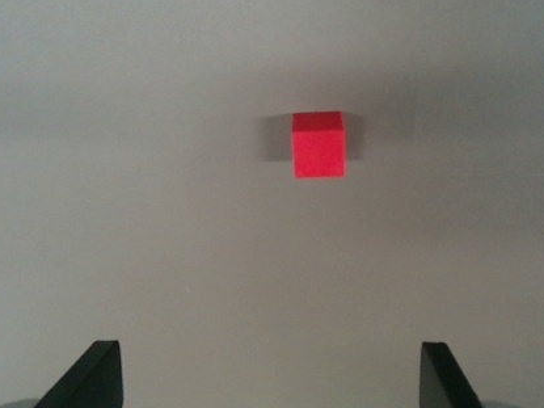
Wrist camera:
Where's the red cube relative to the claw, left or right? Use a full sentence.
Answer:
With respect to the fingers, the red cube is located on the right.
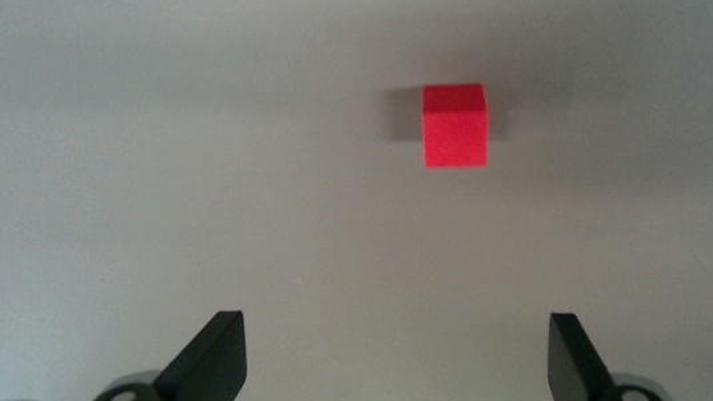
Where's the red cube relative to the claw, left or right? Use a full sentence.
Answer:
With respect to the fingers, the red cube is located on the right.
